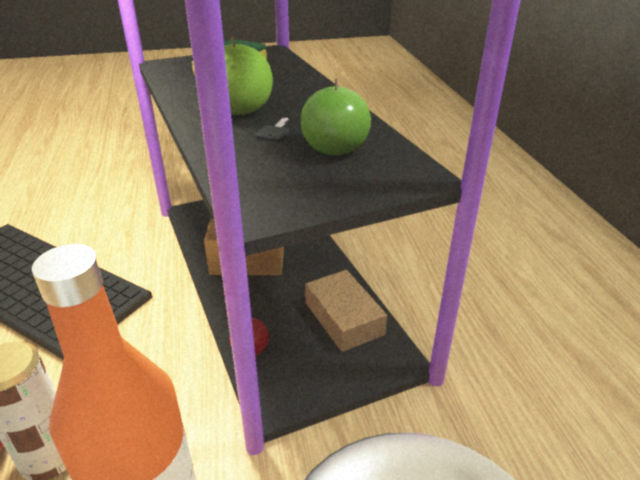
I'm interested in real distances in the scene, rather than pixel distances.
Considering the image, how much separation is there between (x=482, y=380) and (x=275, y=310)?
25.2 cm

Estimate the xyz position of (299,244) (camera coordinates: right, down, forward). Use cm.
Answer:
(-2.9, 0.6, 77.9)

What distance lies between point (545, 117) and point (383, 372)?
2.053ft

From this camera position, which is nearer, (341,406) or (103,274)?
(341,406)

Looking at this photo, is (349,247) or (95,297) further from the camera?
(349,247)

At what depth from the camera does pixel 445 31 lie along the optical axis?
4.334 feet

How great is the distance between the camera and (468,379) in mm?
596

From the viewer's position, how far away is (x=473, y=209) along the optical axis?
1.499 feet

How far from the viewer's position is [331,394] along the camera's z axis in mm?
564

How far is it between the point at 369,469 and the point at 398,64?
3.971 feet

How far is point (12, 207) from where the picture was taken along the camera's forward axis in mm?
884

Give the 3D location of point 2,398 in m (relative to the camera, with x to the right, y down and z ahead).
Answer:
(-0.250, 0.125, 0.428)

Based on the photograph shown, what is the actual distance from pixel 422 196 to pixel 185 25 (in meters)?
1.350

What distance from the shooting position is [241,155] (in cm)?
50.3

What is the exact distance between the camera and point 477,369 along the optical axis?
0.607 metres

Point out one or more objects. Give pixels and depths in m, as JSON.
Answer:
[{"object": "bottle", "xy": [106, 383], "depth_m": 0.305}, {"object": "box", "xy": [345, 310], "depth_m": 0.619}]

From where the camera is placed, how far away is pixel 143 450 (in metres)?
0.323

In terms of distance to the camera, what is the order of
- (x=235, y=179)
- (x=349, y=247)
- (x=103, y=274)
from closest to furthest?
(x=235, y=179) → (x=103, y=274) → (x=349, y=247)
